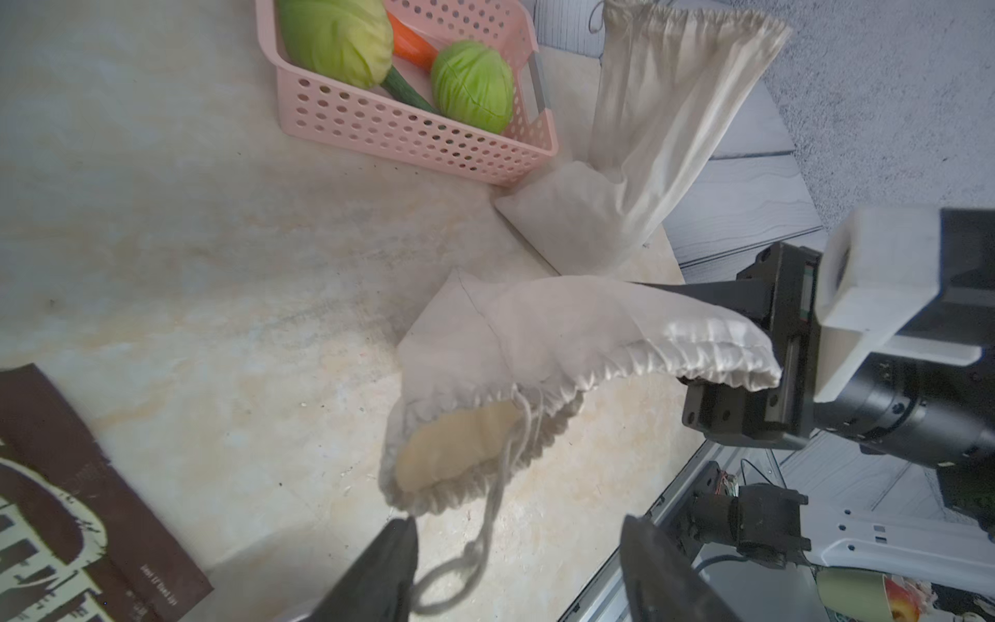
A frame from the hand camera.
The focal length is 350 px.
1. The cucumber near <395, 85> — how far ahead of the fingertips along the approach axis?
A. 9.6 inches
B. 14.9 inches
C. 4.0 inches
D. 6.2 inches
B
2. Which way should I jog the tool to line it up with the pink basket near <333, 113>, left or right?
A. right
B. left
B
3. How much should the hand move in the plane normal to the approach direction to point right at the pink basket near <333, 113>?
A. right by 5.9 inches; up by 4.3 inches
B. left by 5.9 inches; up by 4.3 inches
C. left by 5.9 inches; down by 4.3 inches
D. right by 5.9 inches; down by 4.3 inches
B
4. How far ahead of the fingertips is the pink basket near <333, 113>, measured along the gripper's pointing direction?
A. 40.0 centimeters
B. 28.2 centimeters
B
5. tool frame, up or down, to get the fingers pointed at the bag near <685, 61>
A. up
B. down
A
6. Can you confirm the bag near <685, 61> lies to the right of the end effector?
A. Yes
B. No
A
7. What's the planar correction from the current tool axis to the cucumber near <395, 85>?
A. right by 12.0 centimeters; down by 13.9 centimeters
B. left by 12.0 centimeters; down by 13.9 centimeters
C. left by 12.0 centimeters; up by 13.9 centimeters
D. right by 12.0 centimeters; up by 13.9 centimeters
C
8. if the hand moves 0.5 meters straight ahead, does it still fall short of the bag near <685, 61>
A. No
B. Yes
A
